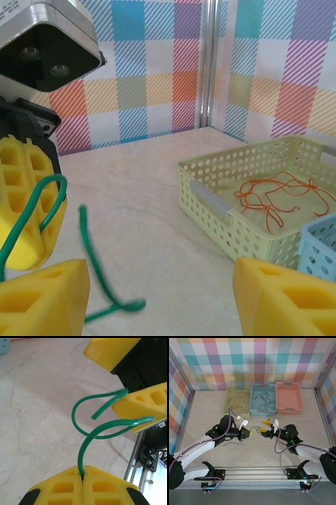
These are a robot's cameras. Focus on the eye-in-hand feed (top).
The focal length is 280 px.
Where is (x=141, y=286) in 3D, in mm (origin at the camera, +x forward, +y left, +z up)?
(326, 32, -142)

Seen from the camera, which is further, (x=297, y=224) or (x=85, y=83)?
(x=85, y=83)

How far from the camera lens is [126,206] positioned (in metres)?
0.473

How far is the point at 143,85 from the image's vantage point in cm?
76.1

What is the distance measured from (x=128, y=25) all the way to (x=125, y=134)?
28.3 centimetres

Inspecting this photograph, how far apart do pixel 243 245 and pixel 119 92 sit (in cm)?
54.3

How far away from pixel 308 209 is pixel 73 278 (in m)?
0.468

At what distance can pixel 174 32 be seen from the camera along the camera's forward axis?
2.442ft

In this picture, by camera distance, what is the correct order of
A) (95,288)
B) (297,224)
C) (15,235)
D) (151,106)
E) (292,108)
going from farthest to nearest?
(151,106), (292,108), (297,224), (95,288), (15,235)

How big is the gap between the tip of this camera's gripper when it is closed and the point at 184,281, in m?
0.263

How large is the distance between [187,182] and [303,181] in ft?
0.879

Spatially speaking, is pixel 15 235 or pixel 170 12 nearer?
pixel 15 235

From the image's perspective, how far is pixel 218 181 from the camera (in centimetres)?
50.1

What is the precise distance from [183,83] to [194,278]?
0.622m

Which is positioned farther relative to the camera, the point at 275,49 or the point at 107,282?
the point at 275,49

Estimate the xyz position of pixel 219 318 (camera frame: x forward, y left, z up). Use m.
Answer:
(0.292, -0.054, -0.160)

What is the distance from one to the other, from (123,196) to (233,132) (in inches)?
17.51

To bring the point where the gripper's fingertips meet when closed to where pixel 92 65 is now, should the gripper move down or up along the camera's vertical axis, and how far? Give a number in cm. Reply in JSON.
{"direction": "up", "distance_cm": 8.8}

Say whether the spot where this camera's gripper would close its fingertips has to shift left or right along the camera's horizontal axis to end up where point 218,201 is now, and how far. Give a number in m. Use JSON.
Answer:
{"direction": "right", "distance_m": 0.065}

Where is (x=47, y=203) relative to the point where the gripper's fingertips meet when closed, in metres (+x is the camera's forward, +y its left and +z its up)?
(0.051, 0.062, 0.016)

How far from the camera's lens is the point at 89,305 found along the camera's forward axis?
0.302 m

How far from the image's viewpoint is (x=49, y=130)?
0.634ft

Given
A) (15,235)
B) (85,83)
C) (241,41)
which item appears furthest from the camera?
(241,41)

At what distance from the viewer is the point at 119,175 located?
57.0 cm

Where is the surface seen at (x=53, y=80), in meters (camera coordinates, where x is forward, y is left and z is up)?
(0.142, 0.061, 0.046)

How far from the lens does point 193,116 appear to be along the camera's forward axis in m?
0.894

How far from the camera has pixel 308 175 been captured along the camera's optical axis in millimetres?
544
